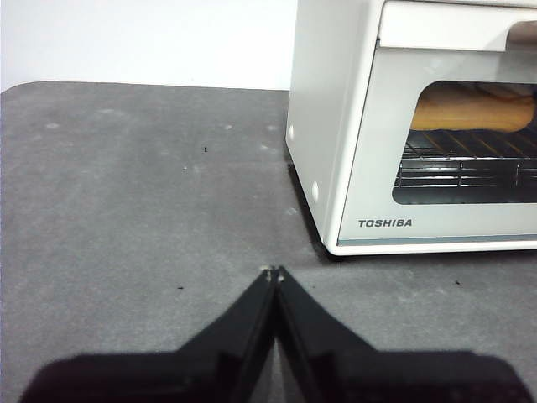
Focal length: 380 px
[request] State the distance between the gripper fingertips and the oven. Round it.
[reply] 0.18 m
